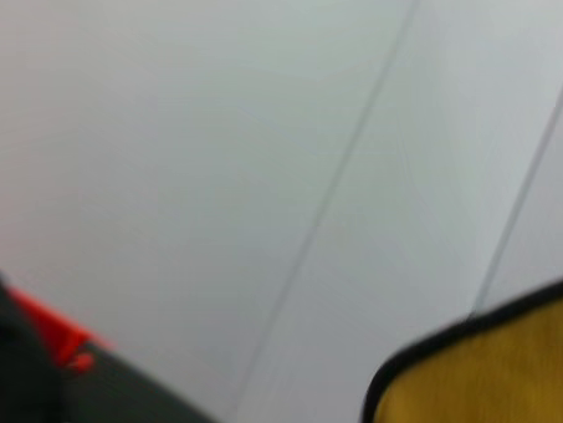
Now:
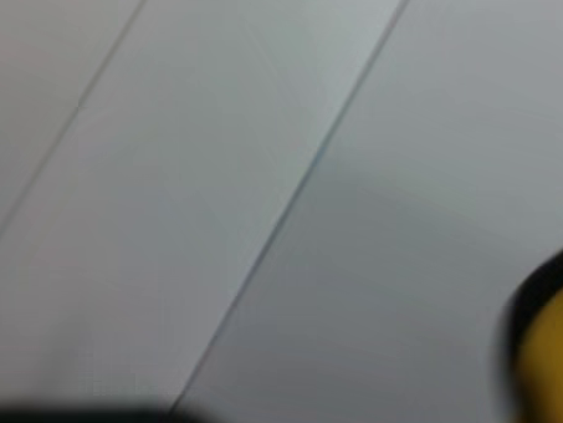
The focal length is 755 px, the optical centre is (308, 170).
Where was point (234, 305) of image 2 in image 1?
out of view
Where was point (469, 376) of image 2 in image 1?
out of view
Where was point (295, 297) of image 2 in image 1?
out of view
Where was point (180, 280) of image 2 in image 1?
out of view
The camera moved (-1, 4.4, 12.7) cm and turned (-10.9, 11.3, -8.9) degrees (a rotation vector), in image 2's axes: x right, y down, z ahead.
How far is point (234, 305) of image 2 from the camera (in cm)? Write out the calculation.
Match in image 1: out of view, so can't triangulate
Estimated depth ≈ 50.7 cm
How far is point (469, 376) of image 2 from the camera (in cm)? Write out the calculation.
Match in image 1: out of view, so can't triangulate
Estimated depth ≈ 51.0 cm
